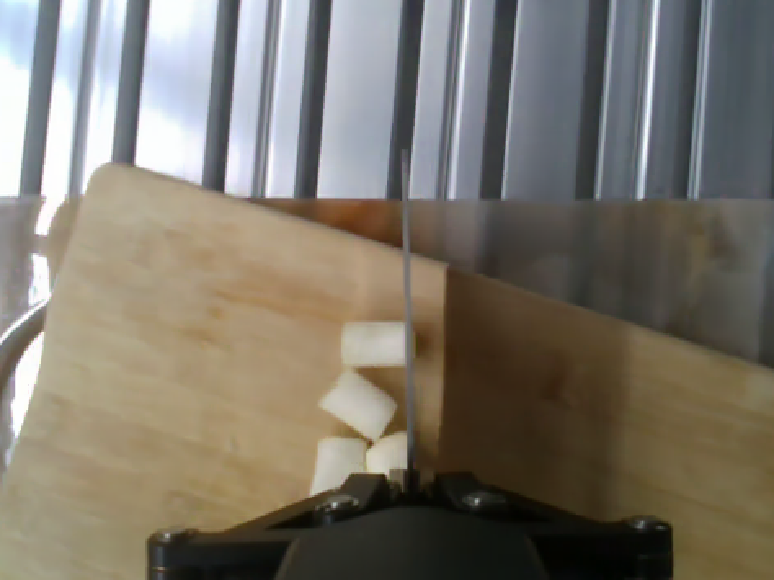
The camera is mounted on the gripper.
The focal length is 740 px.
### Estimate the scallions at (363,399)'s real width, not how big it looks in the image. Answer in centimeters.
1.8

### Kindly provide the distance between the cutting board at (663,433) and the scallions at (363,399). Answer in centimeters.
11.8

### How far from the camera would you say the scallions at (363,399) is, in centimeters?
28.1

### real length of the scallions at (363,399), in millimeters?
26

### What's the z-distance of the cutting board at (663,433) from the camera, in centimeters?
28.9

